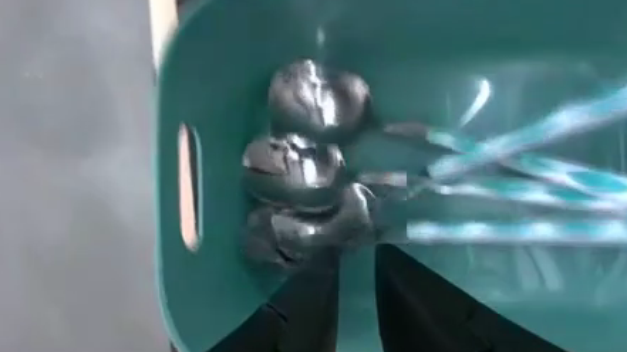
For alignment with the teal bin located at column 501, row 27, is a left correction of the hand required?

nope

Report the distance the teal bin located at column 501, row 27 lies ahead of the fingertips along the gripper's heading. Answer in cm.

I'd say 11.1cm.

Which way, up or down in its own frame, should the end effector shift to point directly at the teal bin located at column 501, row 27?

It's up in the gripper's frame.

